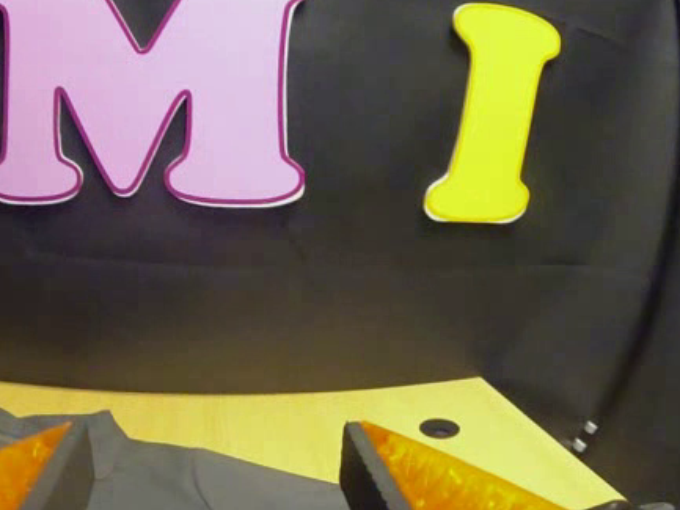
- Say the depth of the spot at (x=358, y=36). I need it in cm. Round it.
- roughly 52 centimetres
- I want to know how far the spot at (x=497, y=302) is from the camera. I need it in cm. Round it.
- roughly 74 centimetres
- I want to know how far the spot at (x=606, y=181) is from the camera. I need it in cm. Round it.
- roughly 71 centimetres
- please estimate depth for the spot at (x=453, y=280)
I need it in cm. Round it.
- roughly 70 centimetres
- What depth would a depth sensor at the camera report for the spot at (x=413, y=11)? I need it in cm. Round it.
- roughly 52 centimetres
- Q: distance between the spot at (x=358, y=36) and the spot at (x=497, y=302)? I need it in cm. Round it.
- roughly 47 centimetres
